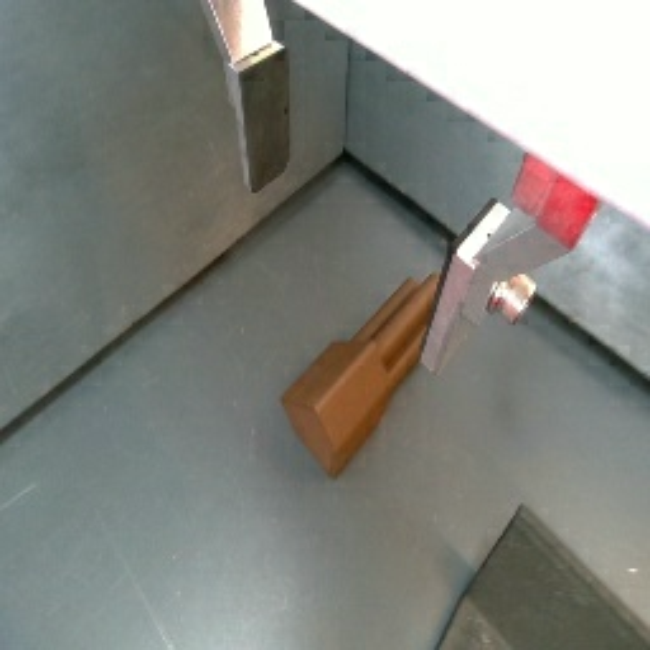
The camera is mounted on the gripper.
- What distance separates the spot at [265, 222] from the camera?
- Depth: 0.295 m.
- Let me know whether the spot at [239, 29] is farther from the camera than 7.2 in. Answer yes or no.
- no
